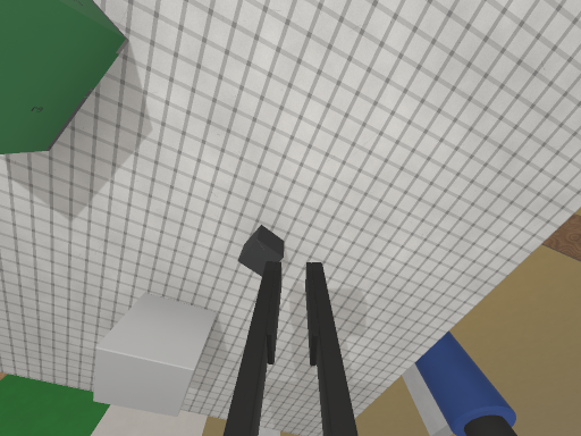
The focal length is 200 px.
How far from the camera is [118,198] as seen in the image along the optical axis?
0.569 feet

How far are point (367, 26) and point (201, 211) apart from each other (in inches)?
7.15

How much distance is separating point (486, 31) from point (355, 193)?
0.131m

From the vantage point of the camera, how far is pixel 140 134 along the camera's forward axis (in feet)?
0.505

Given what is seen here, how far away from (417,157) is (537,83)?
89 mm

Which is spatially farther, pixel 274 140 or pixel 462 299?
pixel 462 299

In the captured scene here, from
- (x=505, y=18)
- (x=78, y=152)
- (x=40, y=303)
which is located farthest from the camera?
(x=40, y=303)

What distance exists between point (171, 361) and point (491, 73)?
0.329m

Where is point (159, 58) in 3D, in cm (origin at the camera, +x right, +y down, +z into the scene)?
(-8.8, -10.8, 13.6)

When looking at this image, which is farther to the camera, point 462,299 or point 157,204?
point 462,299

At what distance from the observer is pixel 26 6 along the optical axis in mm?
85

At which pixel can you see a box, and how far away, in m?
(151, 355), 0.168 m

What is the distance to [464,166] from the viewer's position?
0.166 metres

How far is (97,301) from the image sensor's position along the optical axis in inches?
8.61

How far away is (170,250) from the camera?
194 millimetres

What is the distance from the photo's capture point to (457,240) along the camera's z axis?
0.633 ft

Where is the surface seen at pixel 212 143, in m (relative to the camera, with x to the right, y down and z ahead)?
(-0.061, -0.058, 0.157)

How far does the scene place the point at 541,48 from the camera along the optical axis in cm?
13.5

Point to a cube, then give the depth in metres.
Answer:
(261, 250), 0.163 metres
